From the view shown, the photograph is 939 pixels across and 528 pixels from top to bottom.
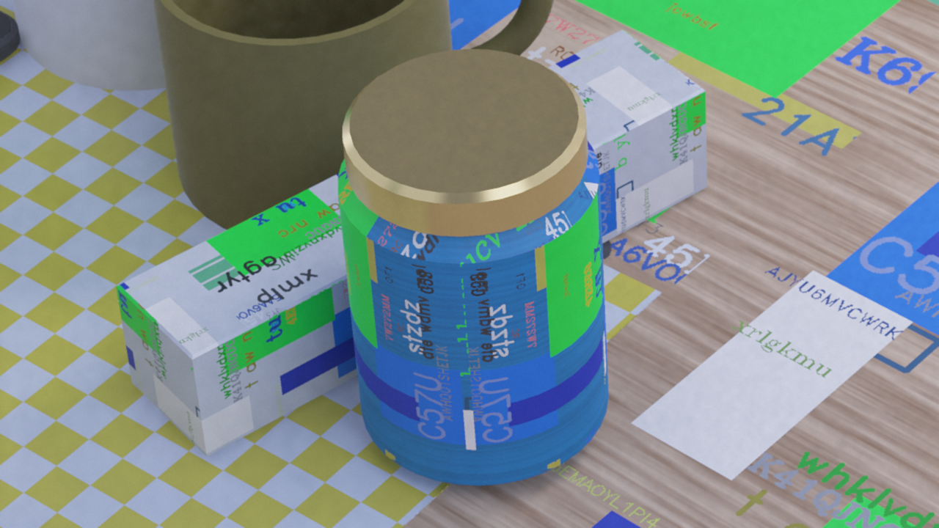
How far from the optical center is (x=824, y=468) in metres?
0.945

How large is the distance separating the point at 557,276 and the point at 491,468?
66 mm

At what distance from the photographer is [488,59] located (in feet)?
3.007

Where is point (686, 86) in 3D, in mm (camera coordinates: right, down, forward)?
(65, -53, 1013)

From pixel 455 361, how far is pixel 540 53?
210 millimetres

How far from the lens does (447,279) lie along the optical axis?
0.889m

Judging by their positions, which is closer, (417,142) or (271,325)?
(417,142)

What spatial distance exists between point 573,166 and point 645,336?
0.114 m

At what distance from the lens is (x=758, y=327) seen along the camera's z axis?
990 mm

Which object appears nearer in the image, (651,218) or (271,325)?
(271,325)

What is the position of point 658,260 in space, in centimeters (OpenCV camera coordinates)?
(5.6, -0.1, 101.5)

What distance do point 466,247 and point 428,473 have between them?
0.084 meters

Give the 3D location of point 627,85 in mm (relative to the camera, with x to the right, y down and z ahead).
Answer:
(47, -53, 1015)

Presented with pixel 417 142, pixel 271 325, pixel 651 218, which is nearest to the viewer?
pixel 417 142

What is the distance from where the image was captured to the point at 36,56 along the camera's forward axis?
1.103m

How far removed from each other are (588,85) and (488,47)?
0.173ft

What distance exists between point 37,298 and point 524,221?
0.197 m

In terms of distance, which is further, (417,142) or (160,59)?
(160,59)

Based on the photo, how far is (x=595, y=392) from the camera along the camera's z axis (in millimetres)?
942

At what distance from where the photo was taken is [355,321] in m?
0.930

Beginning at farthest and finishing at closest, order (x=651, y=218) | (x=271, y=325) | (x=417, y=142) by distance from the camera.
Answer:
(x=651, y=218)
(x=271, y=325)
(x=417, y=142)

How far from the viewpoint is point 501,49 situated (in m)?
1.057

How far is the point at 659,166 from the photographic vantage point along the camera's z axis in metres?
1.018
